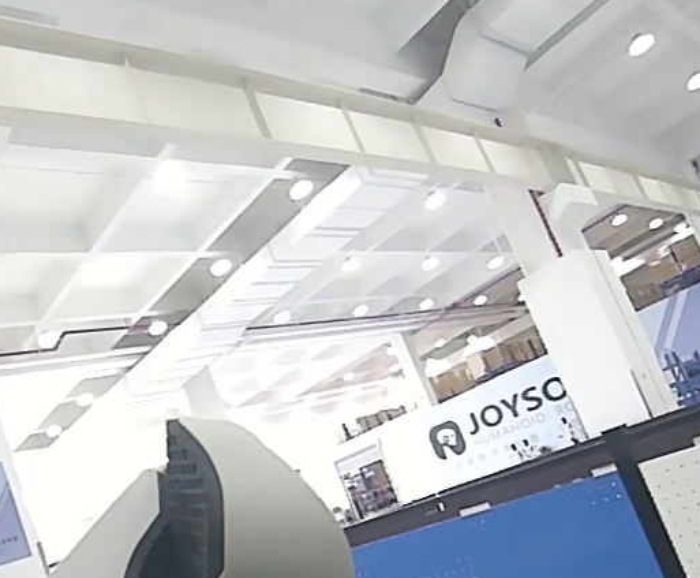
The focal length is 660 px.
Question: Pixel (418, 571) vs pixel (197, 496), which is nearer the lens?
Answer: pixel (197, 496)

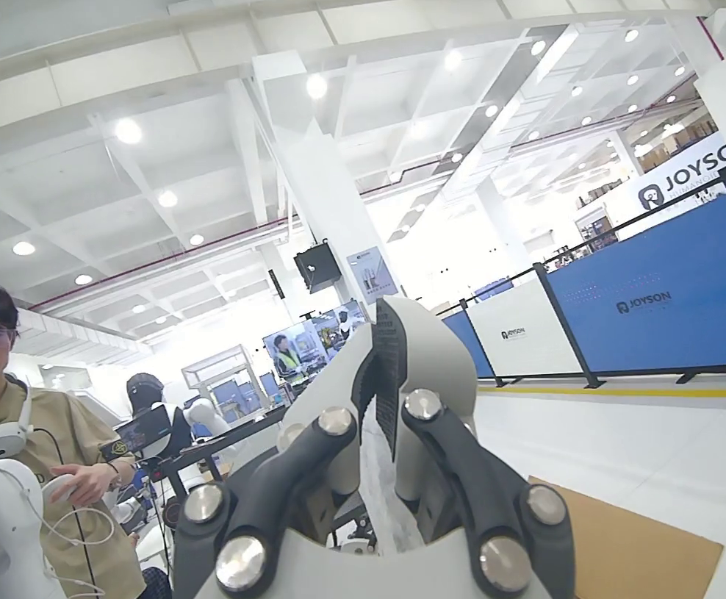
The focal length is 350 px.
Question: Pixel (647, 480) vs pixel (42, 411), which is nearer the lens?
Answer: pixel (42, 411)

